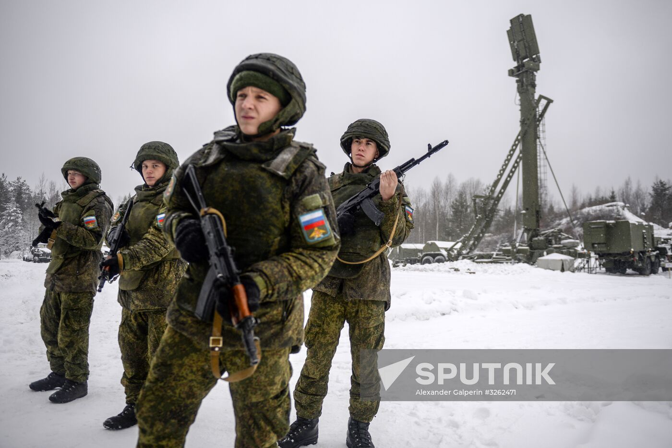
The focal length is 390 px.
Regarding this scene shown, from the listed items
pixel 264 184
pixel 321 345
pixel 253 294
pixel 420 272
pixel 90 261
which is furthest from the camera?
pixel 420 272

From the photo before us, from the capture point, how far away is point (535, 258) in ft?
72.1

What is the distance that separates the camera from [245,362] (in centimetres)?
172

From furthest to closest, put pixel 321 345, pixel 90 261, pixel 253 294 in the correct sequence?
pixel 90 261
pixel 321 345
pixel 253 294

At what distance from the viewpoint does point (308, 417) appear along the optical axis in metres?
2.87

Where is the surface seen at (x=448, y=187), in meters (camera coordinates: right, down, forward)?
(17.89, -5.72, 61.50)

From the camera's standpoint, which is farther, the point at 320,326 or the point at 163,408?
the point at 320,326

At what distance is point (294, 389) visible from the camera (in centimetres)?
298

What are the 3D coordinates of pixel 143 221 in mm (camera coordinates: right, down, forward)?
(-1668, -21, 3357)

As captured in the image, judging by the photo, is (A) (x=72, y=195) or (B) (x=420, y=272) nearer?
(A) (x=72, y=195)

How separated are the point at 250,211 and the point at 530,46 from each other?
28079 mm

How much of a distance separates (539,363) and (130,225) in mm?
4289

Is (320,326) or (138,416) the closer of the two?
(138,416)

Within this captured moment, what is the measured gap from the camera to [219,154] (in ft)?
5.88

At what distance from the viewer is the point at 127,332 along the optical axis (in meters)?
3.24

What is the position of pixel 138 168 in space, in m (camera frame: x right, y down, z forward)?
(-1.88, -0.53, 3.68)

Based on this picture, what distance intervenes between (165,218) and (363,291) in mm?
1552

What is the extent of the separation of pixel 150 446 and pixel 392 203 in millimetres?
2117

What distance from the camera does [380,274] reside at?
10.0 ft

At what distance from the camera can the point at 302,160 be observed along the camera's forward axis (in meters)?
1.81

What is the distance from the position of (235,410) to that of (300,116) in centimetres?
143

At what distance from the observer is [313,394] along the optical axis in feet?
9.52

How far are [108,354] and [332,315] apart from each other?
12.1 ft
